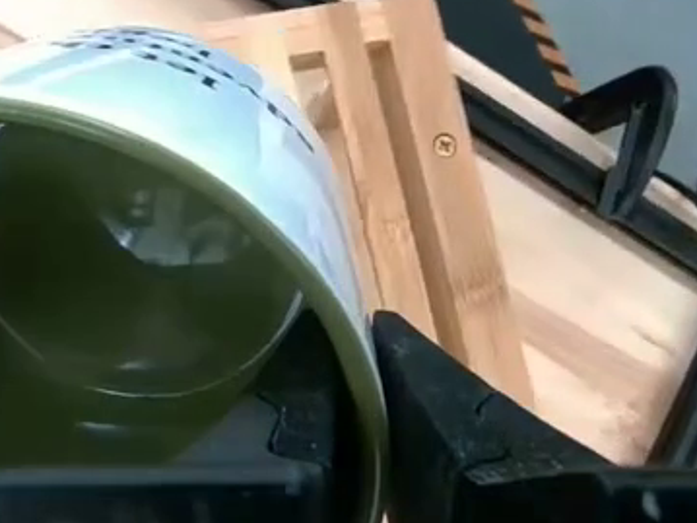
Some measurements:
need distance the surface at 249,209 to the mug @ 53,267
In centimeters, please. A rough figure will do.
About 7 cm.
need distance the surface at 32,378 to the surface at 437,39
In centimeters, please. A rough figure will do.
About 17 cm.
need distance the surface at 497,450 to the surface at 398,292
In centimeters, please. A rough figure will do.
About 15 cm.
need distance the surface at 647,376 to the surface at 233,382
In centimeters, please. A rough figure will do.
About 37 cm.
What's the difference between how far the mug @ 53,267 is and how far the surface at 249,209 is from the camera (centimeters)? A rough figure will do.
By about 5 cm.
